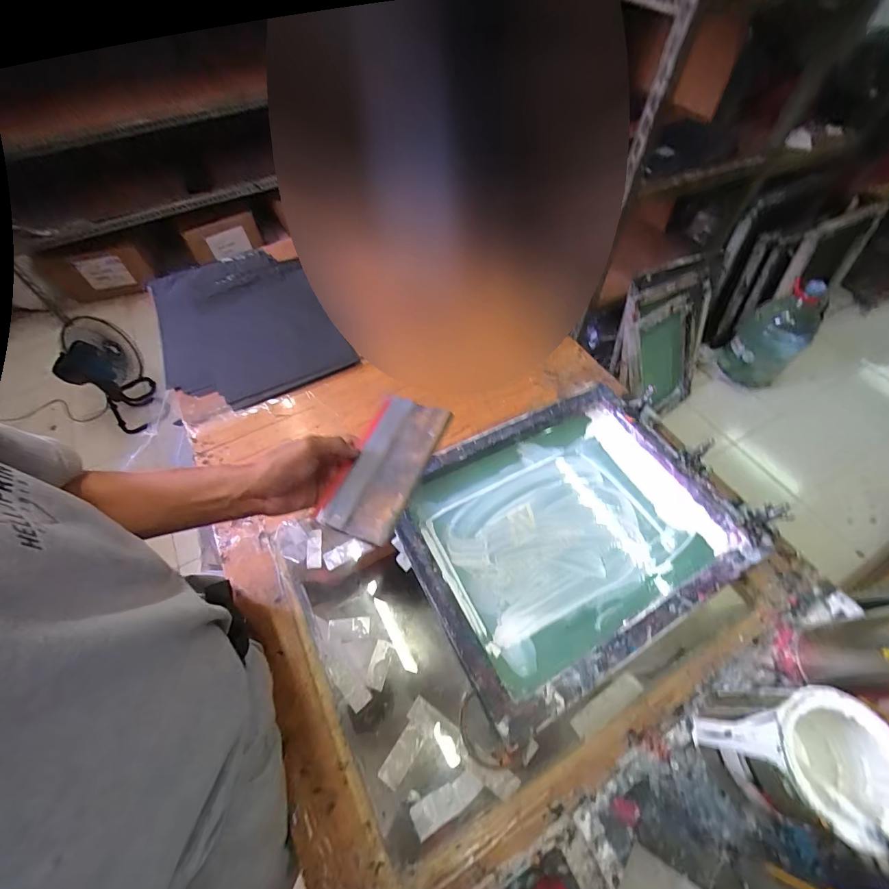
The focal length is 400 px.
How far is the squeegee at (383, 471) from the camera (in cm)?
45.0
